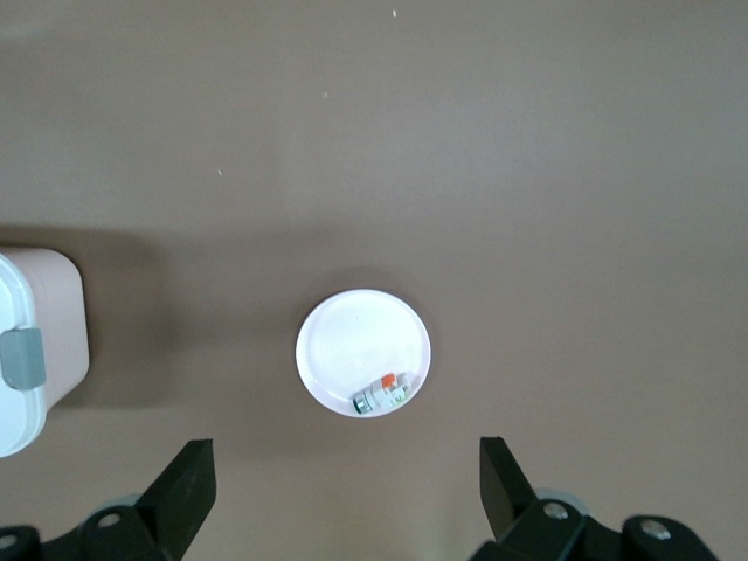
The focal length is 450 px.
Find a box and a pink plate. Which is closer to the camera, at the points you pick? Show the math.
Box: pixel (23, 339), depth ≈ 46.2 cm
Pink plate: pixel (351, 339), depth ≈ 63.0 cm
Compare the depths: 46.2 < 63.0
Closer: box
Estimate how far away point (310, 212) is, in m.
0.59
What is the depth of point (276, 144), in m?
0.58
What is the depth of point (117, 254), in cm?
60.0
